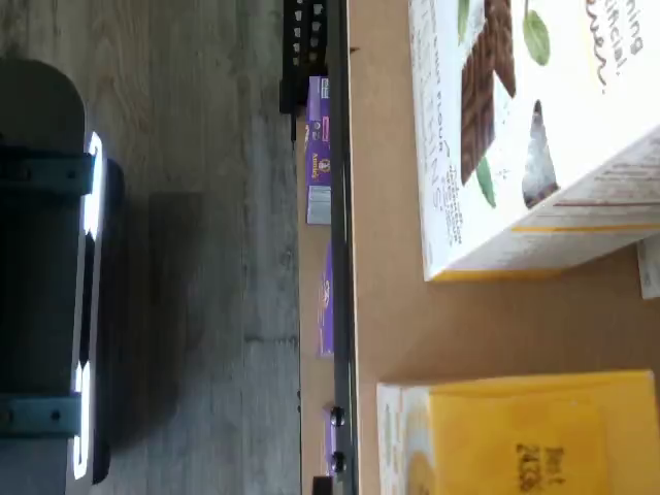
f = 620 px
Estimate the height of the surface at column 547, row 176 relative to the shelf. 4.9 inches
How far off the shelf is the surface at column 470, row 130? 3.1 inches
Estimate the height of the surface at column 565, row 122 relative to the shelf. 5.4 inches
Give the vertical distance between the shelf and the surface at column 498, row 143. 4.0 inches
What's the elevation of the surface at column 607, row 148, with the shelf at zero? 5.8 inches
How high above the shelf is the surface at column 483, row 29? 3.9 inches
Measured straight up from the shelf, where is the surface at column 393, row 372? 0.0 inches
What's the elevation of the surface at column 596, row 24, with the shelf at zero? 6.0 inches
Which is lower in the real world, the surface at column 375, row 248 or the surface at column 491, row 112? the surface at column 375, row 248
